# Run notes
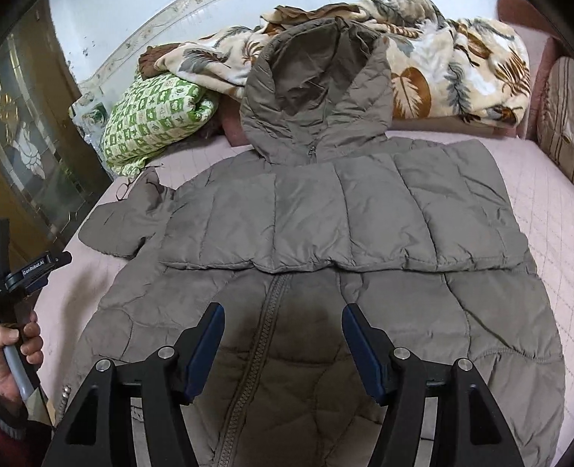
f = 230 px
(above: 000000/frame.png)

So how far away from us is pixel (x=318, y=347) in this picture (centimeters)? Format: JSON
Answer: {"value_cm": 14.7}
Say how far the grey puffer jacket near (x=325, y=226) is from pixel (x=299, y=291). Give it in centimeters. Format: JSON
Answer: {"value_cm": 6.0}
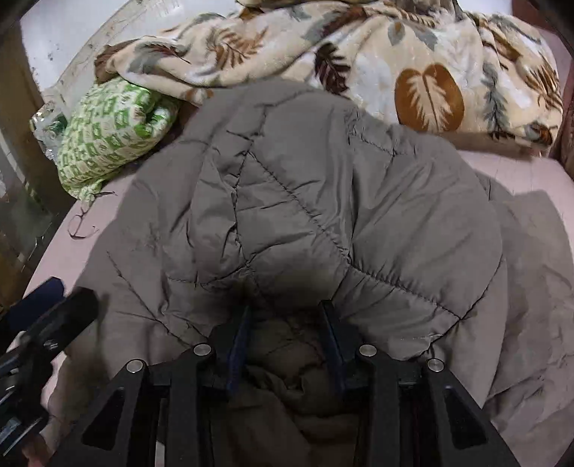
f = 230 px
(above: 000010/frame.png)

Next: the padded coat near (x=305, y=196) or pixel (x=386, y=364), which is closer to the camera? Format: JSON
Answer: {"value": "pixel (x=386, y=364)"}
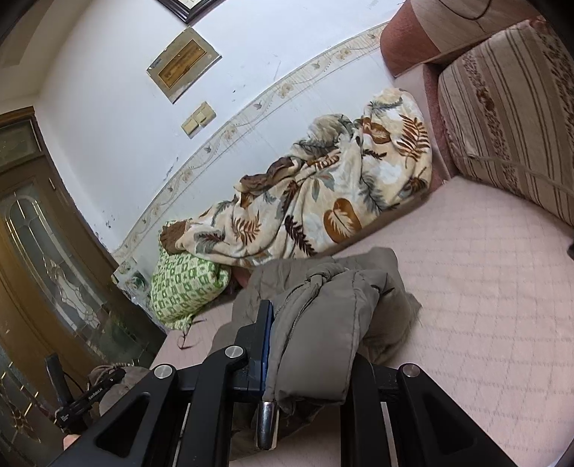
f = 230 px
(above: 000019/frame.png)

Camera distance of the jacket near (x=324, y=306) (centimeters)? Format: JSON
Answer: {"value_cm": 9.2}
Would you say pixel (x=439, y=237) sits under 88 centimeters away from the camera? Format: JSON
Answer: {"value": true}
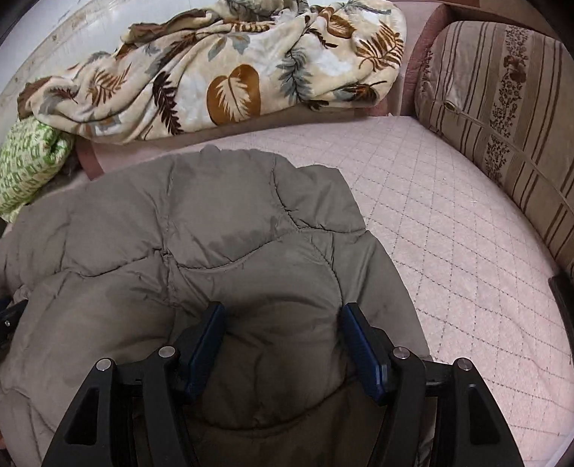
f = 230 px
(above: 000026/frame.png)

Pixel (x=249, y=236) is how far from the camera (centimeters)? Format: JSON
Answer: {"value_cm": 14.5}
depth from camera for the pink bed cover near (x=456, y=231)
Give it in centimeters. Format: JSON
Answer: {"value_cm": 21.8}
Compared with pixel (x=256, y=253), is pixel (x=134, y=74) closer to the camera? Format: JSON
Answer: {"value": false}
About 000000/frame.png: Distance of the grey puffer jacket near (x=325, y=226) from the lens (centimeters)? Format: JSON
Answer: {"value_cm": 19.9}
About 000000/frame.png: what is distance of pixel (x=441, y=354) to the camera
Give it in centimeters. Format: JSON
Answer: {"value_cm": 11.3}
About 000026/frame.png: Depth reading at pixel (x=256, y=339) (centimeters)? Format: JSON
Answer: {"value_cm": 11.0}
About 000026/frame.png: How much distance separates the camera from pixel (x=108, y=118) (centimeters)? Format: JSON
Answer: {"value_cm": 33.5}
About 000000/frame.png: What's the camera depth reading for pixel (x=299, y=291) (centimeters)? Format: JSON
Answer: {"value_cm": 18.6}
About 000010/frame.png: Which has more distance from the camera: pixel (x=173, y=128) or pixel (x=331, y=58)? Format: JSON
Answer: {"value": "pixel (x=173, y=128)"}
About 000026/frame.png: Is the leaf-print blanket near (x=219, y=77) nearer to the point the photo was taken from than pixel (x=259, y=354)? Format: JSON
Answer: {"value": false}
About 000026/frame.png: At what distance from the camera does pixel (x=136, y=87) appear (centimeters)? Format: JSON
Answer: {"value_cm": 33.0}
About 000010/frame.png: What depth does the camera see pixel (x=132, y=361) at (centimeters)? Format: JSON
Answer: {"value_cm": 6.0}
